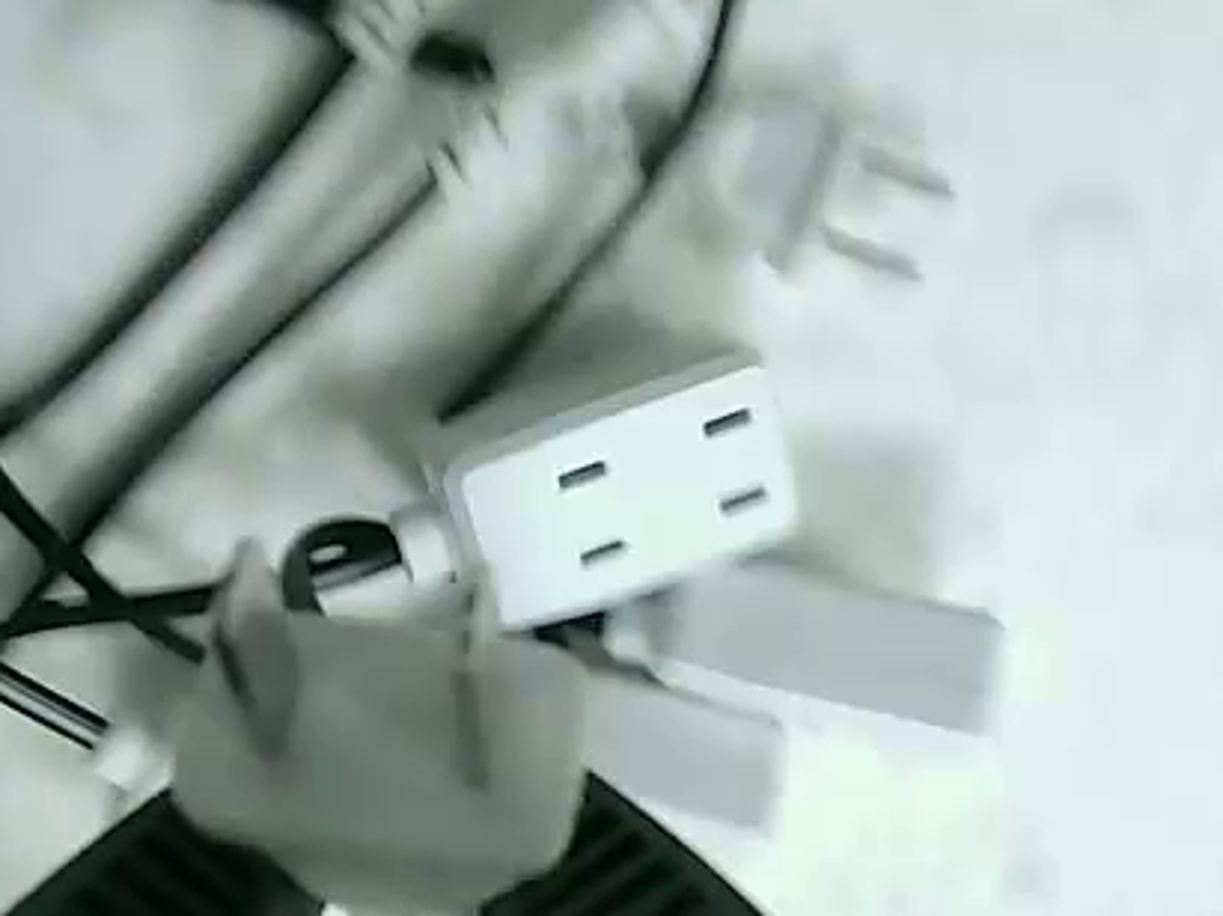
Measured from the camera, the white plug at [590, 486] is 190mm away.
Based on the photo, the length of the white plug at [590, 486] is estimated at 56mm.
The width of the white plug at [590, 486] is 35mm.
